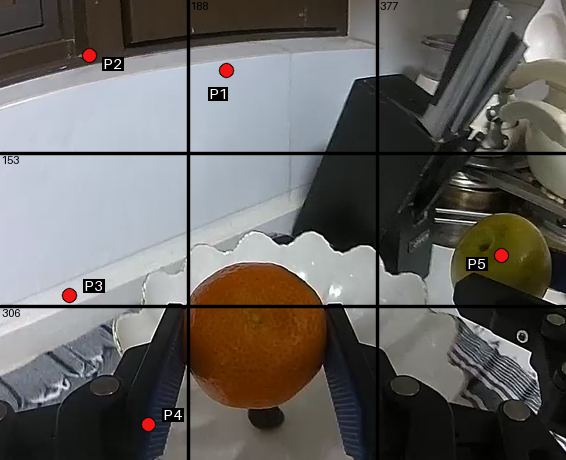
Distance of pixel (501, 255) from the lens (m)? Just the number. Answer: 0.141
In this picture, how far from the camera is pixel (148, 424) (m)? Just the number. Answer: 0.069
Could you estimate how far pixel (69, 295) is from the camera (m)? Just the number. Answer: 0.343
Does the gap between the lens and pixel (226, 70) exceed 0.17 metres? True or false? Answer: True
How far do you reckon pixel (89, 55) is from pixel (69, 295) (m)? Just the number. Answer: 0.245
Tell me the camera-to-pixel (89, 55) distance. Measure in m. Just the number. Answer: 0.327
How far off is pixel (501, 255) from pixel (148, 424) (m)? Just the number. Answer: 0.140
